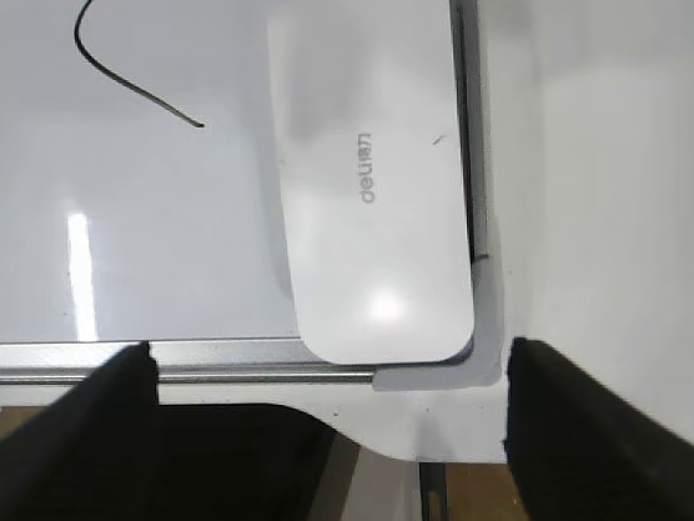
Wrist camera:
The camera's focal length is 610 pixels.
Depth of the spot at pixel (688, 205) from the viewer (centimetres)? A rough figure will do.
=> About 21 cm.
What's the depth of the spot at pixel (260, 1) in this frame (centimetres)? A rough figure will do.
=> About 22 cm.
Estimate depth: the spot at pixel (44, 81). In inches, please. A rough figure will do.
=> About 9 in.
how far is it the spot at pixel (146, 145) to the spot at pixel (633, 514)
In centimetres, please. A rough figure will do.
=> About 21 cm.
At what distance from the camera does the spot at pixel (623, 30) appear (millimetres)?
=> About 209 mm.
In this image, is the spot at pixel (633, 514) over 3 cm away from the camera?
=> Yes.
